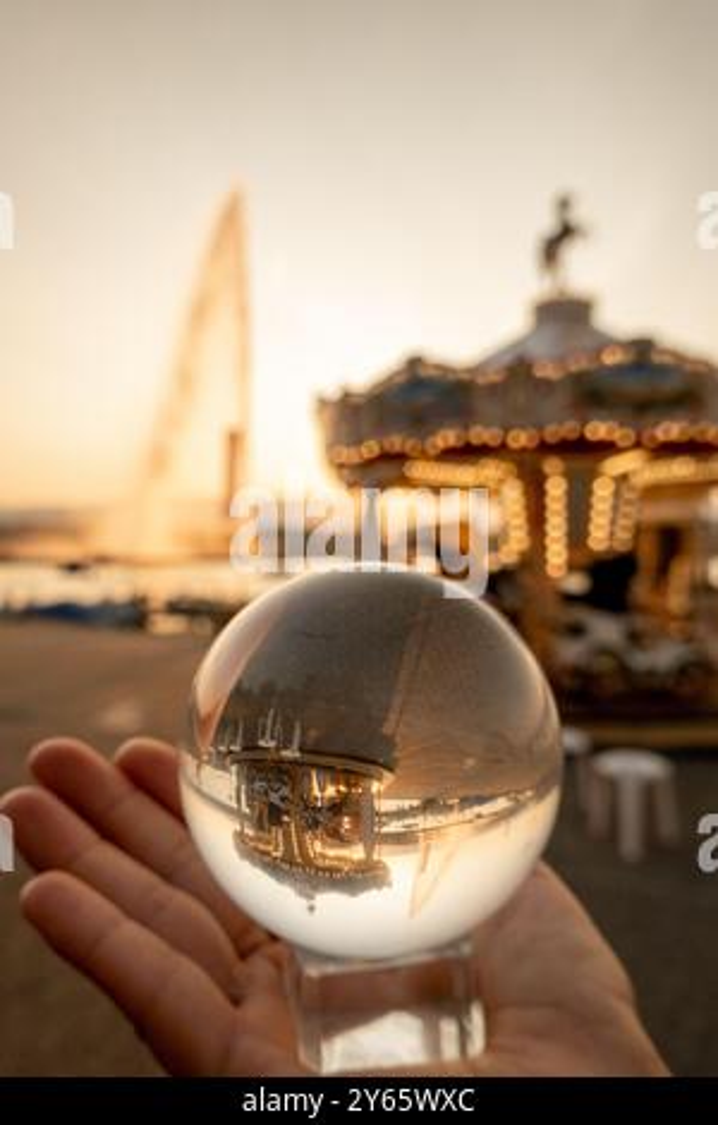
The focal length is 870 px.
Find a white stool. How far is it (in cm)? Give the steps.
Position in the image: (633, 800)
Edge pixels: (621, 750), (645, 853)
Size in the image = √((645 - 621)² + (853 - 750)²) = 106 px
Real size ≈ 43.0 cm
Depth = focal length × real size / size in the image = 870 × 43.0 / 106 = 352.9 cm
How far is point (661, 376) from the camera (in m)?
4.802
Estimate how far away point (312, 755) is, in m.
1.237
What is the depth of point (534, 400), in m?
4.951
